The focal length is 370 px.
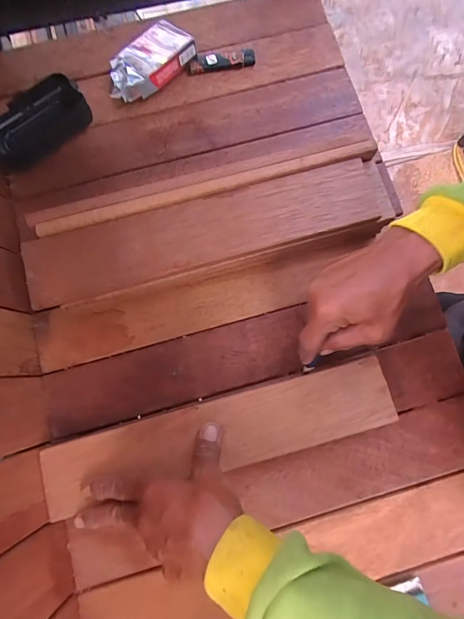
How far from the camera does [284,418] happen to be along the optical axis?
348mm

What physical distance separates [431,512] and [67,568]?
1.126ft

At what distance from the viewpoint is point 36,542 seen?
0.308 metres

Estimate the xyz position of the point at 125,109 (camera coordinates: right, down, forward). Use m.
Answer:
(-0.125, -0.233, 0.429)

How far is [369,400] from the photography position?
35.1 cm

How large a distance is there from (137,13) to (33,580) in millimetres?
607

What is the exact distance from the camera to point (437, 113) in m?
1.416

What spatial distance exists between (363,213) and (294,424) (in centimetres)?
21.0

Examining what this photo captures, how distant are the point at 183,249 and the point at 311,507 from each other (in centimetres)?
27.3

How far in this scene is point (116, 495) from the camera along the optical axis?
31.4cm

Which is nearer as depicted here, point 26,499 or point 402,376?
point 26,499

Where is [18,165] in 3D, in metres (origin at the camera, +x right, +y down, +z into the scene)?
(-0.235, -0.158, 0.403)

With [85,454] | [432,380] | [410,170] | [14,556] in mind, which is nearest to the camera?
[14,556]

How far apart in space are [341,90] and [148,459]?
1.511 ft

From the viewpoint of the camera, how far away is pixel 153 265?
1.119 ft

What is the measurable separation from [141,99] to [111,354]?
0.958ft

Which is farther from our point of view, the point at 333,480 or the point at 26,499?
the point at 333,480

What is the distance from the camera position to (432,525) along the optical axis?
1.145 feet

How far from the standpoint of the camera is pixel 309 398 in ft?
1.151

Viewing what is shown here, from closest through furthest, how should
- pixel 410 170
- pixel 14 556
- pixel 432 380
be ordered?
pixel 14 556 < pixel 432 380 < pixel 410 170

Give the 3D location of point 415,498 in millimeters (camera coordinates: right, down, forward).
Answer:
(177, 181, 354)

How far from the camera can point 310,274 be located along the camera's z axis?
15.64 inches
